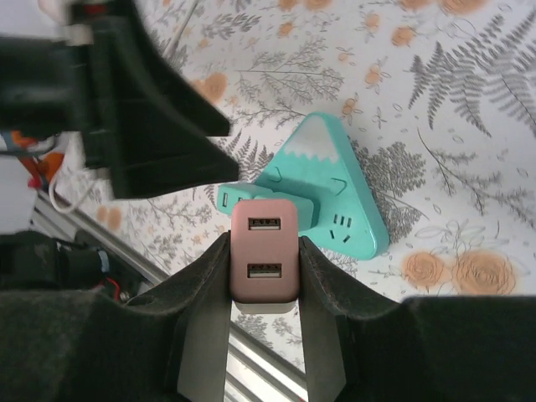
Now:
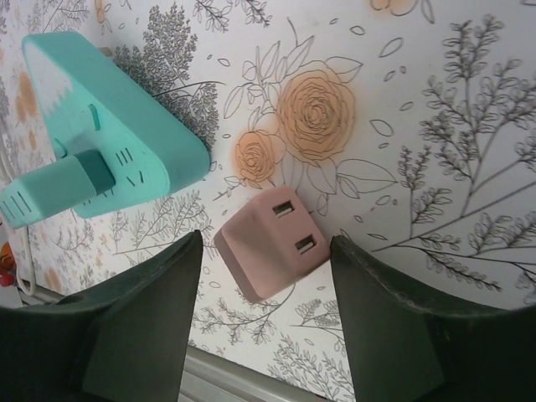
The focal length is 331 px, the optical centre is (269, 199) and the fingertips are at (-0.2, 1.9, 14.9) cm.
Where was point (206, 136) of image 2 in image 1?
[391, 235]
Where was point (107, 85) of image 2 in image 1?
[355, 173]
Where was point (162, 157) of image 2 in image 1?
[378, 241]
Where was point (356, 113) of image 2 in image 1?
[511, 292]
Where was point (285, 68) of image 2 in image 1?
[479, 242]
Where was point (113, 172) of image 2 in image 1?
[320, 220]
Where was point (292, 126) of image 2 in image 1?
[464, 271]
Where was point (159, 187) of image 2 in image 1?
[360, 254]
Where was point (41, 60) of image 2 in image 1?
[321, 132]
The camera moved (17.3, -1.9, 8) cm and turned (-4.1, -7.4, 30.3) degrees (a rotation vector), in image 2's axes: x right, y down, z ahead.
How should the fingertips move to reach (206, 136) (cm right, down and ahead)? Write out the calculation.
Match in image 1: (391, 235)
Lens distortion: small
Without the rotation = (391, 235) rotated by (4.1, 7.4, -30.3) degrees = (436, 132)
Parallax in x = 436 - 206 = 230 px
Pixels from centre = 436 - 269 = 167 px
Depth = (focal length × move right - pixels from centre × move ahead) / parallax = (331 × 17.3 - 167 × 8) / 230 = (5726.3 - 1336) / 230 = 4390.3 / 230 = 19.1 cm
Right of the camera = (x - centre x) × depth / focal length = (206 - 269) × 19.1 / 331 = -3.6 cm
Down from the camera = (y - centre y) × depth / focal length = (136 - 199) × 19.1 / 331 = -3.6 cm
From the fingertips = (right, down, depth) - fingertips = (-3.6, -3.6, 19.1) - (-0.2, 1.9, 14.9) = (-3.4, -5.5, 4.2) cm
Between the fingers? no
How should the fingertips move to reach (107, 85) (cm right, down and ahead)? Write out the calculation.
Match in image 1: (355, 173)
Lens distortion: small
Without the rotation = (355, 173) rotated by (4.1, 7.4, -30.3) degrees = (369, 95)
Parallax in x = 369 - 107 = 262 px
Pixels from centre = 369 - 269 = 100 px
Depth = (focal length × move right - pixels from centre × move ahead) / parallax = (331 × 17.3 - 100 × 8) / 262 = (5726.3 - 800) / 262 = 4926.3 / 262 = 18.8 cm
Right of the camera = (x - centre x) × depth / focal length = (107 - 269) × 18.8 / 331 = -9.2 cm
Down from the camera = (y - centre y) × depth / focal length = (85 - 199) × 18.8 / 331 = -6.5 cm
From the fingertips = (right, down, depth) - fingertips = (-9.2, -6.5, 18.8) - (-0.2, 1.9, 14.9) = (-9.0, -8.4, 3.9) cm
Between the fingers? no
